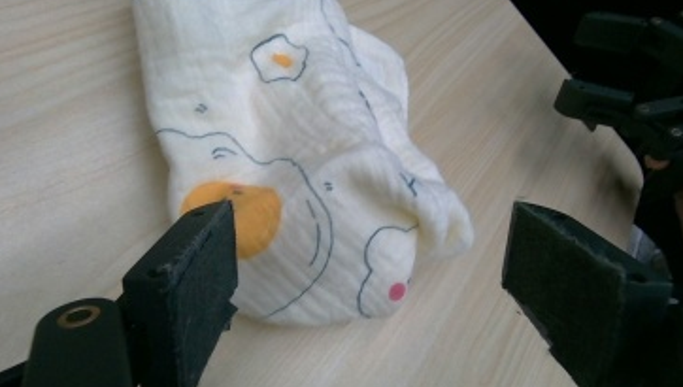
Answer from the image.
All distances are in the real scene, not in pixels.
Q1. Please estimate how far the spot at pixel (42, 8) lies from the spot at pixel (572, 104).
A1. 29.0 centimeters.

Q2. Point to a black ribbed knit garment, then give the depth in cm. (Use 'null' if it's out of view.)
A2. null

Q3. how about the cloth @ (304, 146), is it farther than 34 centimeters from the camera
(Use 'null' if it's out of view.)
A3. No.

